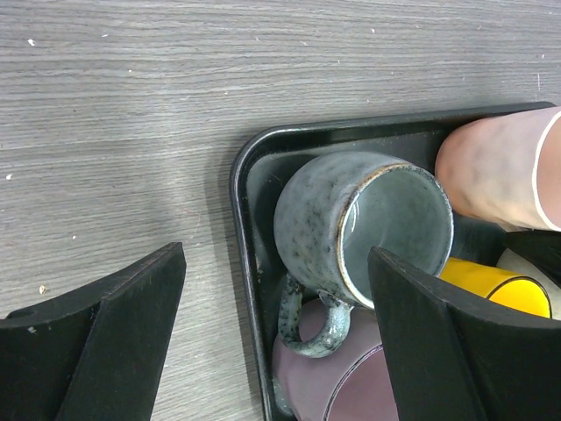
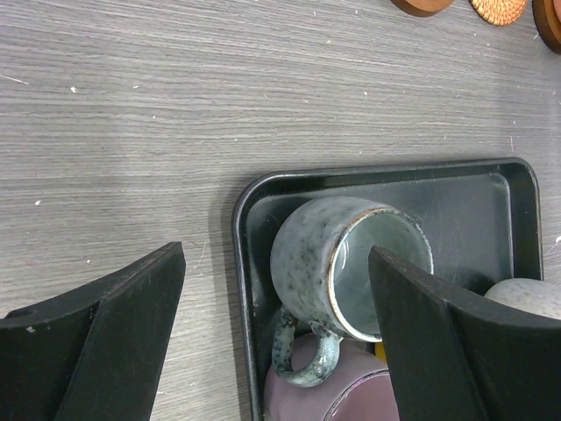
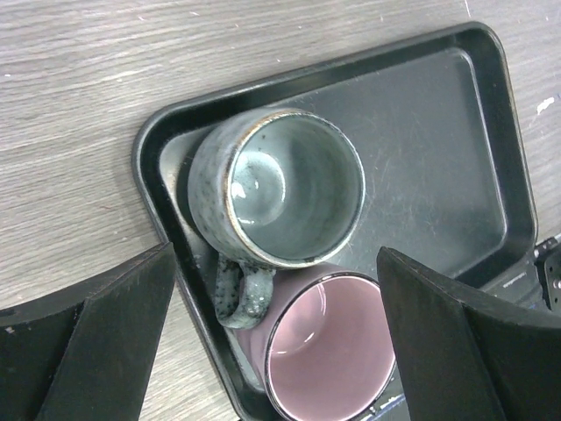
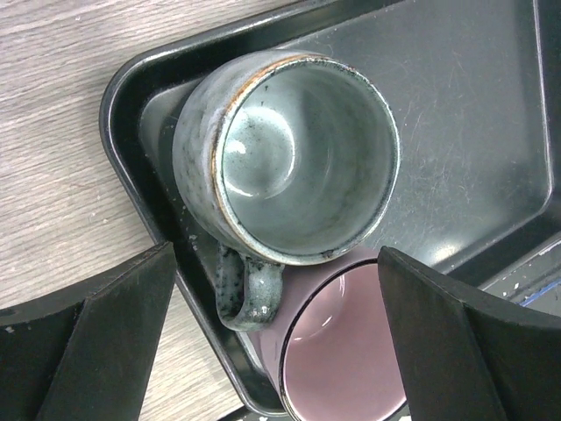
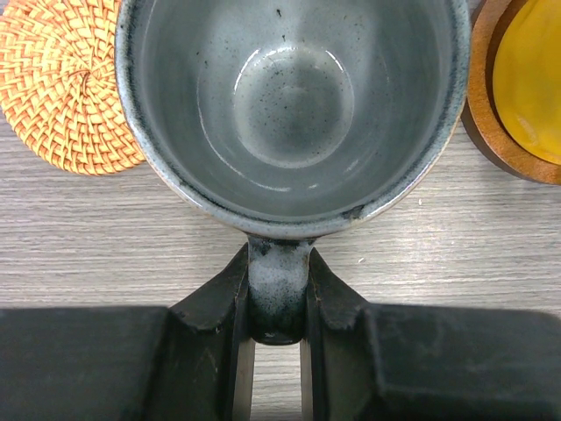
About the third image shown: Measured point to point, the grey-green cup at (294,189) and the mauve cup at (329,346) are twelve centimetres apart.
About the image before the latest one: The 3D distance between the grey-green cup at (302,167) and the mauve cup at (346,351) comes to eleven centimetres.
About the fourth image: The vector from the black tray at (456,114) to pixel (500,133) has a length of five centimetres.
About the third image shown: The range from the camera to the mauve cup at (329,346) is twenty-four centimetres.
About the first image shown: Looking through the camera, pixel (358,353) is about eighteen centimetres away.
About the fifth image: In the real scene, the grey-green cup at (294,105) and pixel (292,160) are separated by two centimetres, point to point.
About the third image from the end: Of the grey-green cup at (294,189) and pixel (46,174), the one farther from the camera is the grey-green cup at (294,189).
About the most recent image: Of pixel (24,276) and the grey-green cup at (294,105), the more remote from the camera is pixel (24,276).
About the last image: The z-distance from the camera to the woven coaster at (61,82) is seventeen centimetres.
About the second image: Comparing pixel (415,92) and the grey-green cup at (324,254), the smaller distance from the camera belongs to the grey-green cup at (324,254).
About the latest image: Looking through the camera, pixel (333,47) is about twelve centimetres away.
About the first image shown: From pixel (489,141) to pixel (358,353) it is eighteen centimetres.
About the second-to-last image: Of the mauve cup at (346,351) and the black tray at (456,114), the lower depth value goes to the mauve cup.
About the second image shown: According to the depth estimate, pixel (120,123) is twenty-two centimetres from the camera.
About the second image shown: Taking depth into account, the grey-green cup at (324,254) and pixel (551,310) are twenty-four centimetres apart.
